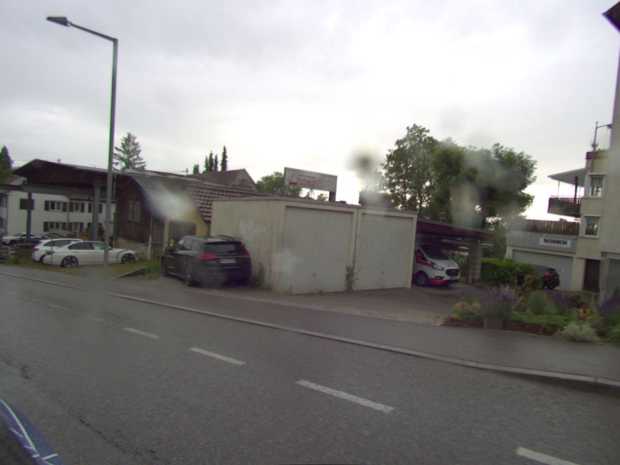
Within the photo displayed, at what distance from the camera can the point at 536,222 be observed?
2766cm

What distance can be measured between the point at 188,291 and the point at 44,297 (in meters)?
3.63

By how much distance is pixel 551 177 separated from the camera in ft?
88.1

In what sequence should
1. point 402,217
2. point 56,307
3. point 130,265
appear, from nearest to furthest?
point 56,307
point 402,217
point 130,265

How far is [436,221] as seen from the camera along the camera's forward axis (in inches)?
617

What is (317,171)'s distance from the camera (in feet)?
42.0

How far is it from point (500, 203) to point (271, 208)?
38.5 ft

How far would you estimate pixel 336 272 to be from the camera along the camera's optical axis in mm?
12789

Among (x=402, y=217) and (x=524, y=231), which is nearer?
(x=402, y=217)

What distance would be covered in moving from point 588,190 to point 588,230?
2.55 meters

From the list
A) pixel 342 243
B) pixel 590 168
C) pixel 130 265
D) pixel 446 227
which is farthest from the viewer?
pixel 590 168

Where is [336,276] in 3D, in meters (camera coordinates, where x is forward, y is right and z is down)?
(12.82, 0.88, 1.44)

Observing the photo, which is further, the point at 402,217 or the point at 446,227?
the point at 446,227

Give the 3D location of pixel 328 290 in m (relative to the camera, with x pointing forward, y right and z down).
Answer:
(12.63, 0.63, 1.83)

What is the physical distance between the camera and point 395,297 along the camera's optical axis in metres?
13.0

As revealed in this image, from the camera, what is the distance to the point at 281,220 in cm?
1142

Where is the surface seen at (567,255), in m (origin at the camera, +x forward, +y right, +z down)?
(26.04, 17.83, 1.59)

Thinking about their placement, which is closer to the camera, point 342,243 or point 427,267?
point 342,243

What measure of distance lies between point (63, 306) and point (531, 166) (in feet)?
61.4

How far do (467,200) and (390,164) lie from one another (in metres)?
29.9

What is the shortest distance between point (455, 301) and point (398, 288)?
88.4 inches

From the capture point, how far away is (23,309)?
28.2ft

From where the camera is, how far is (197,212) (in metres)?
17.1
